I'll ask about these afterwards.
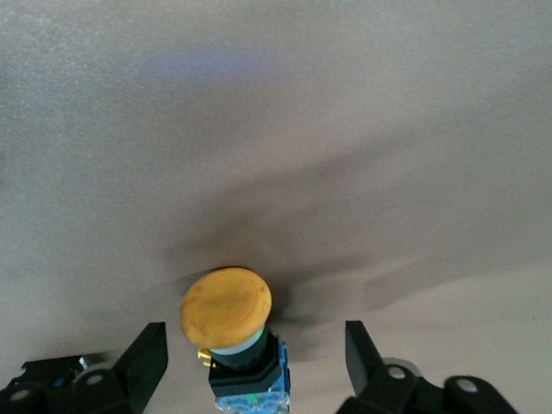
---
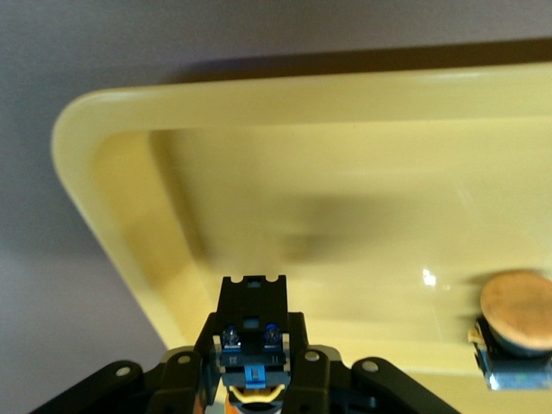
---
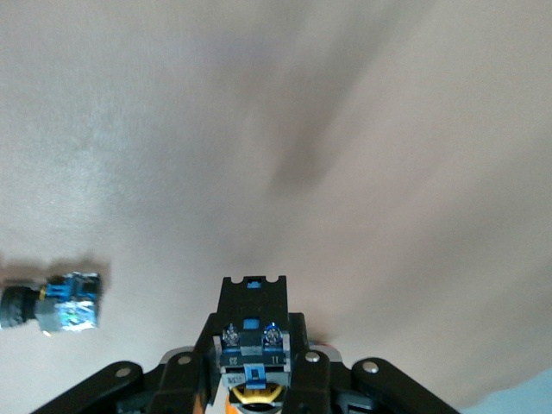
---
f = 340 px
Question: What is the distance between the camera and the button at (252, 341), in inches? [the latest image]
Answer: 5.0 inches

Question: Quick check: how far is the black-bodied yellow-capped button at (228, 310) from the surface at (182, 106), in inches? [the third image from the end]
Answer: 3.1 inches

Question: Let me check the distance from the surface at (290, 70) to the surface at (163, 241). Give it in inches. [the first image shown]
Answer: 3.4 inches

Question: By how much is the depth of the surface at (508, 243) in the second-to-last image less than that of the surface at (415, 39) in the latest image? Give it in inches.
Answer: 1.2 inches

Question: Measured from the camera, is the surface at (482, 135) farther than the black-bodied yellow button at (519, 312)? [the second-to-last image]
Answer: no

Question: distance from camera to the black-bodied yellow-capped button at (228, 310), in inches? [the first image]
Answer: 5.2 inches

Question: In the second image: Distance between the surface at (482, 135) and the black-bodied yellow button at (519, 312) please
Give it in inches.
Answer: 3.7 inches

